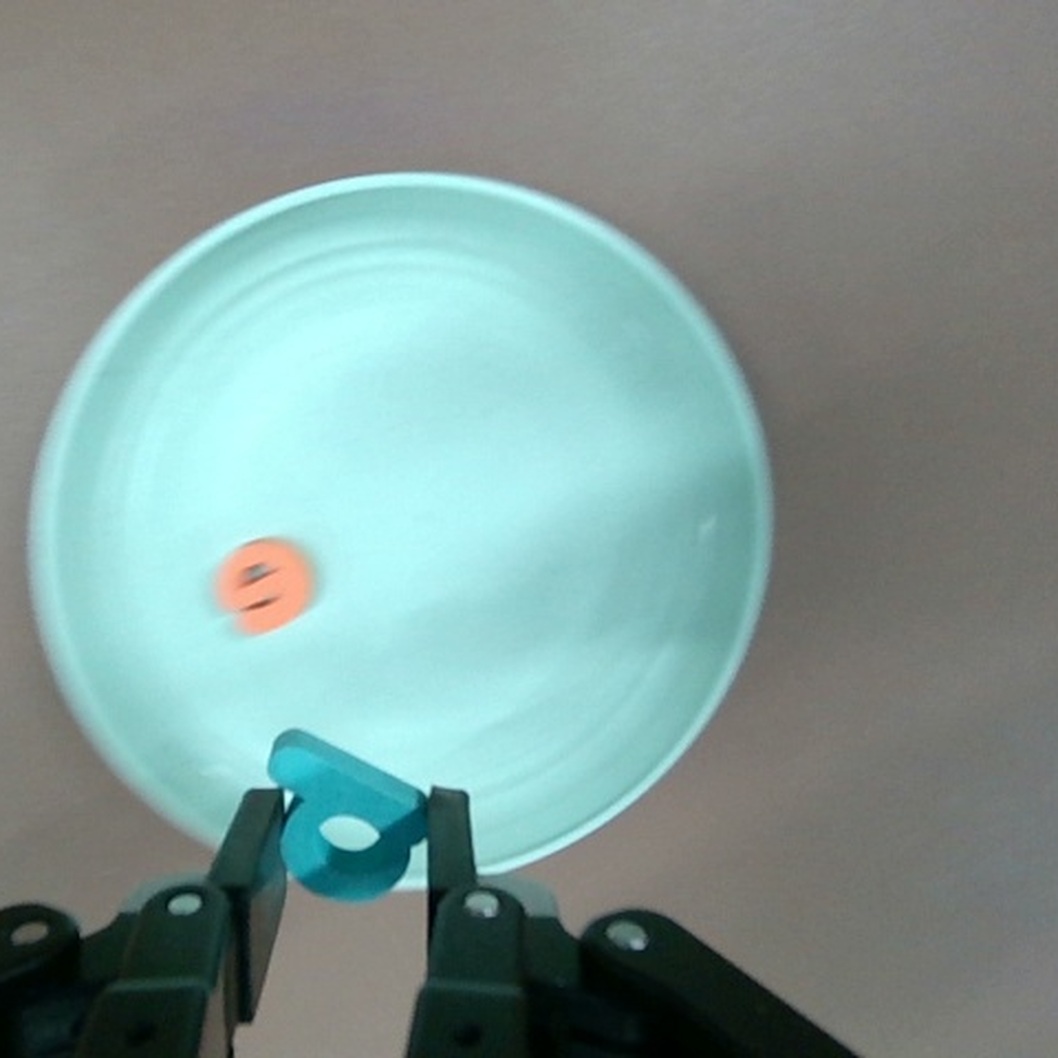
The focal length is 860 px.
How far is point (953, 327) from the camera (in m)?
0.262
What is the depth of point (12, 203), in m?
0.225
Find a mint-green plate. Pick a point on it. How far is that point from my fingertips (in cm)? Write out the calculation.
Where the fingertips would meet: pixel (359, 843), depth ≈ 16.4 cm
Mint-green plate: pixel (426, 380), depth ≈ 24.2 cm
Forward = object depth - fingertip depth = 24.2 - 16.4 = 7.8 cm
Right of the fingertips ≈ 1.4 cm
Down from the fingertips ≈ -10.3 cm
Total distance = √(forward² + right² + down²) = √(7.8² + 1.4² + (-10.3)²) = 13.0 cm
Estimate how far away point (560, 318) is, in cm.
23.9
